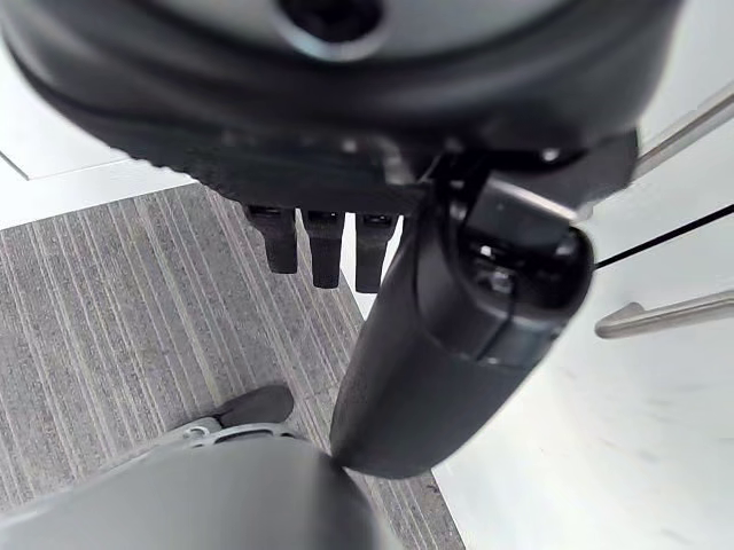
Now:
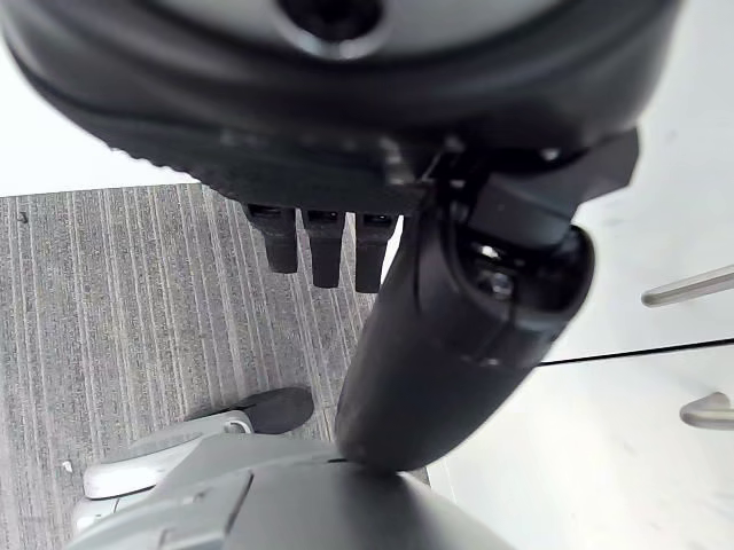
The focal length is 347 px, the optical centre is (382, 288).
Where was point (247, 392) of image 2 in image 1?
[222, 399]
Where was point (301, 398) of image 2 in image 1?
[279, 395]
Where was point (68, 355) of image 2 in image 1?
[30, 397]
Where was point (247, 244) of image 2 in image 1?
[194, 252]
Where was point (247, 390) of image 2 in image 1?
[222, 397]
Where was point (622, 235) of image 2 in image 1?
hidden
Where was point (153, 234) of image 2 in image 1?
[92, 259]
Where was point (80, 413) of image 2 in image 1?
[56, 451]
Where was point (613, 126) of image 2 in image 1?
on the gripper
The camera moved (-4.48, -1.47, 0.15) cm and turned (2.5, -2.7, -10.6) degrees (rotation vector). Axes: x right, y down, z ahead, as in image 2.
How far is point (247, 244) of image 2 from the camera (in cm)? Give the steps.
Match in image 1: (194, 252)
Lens distortion: small
Corrected for the turn = (194, 252) rotated by (-2.5, 2.7, 10.6) degrees = (224, 236)
Disparity in x = 224 - 247 = -23 px
Pixels from centre = 224 - 382 = -158 px
Depth = (focal length * move right - pixels from centre * move ahead) / disparity = (347 * (-4.48) - (-158) * 0.15) / (-23) = (-1554.56 - (-23.7)) / (-23) = -1530.86 / (-23) = 66.6 cm
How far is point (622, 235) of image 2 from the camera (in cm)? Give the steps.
Match in image 1: hidden, so can't triangulate
Depth ≈ 19.4 cm
